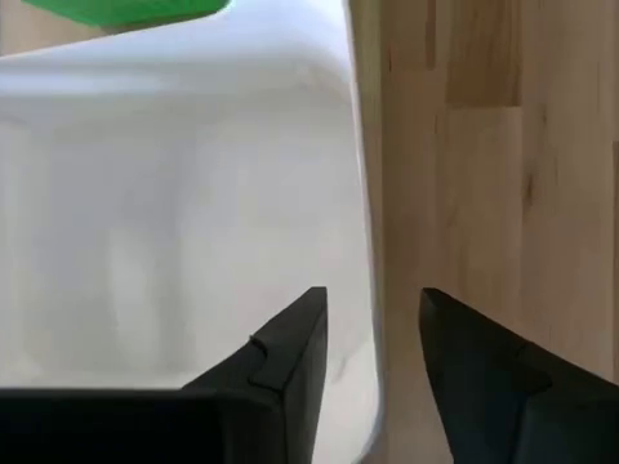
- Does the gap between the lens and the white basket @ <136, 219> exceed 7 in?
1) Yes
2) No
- 1) Yes
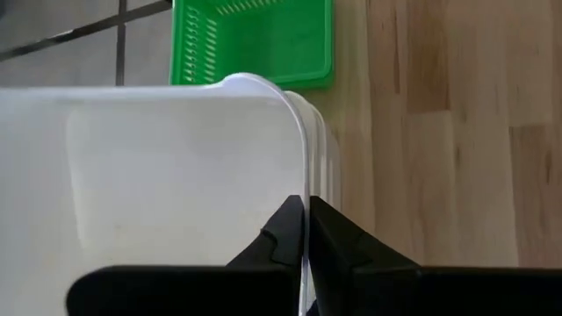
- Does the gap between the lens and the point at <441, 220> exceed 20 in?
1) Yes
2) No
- 2) No
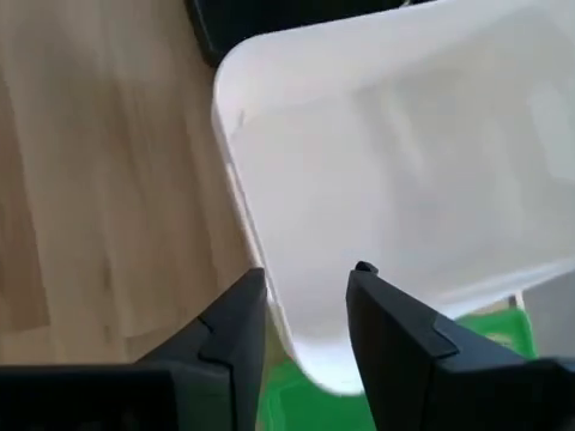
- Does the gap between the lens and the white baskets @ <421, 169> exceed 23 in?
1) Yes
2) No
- 2) No
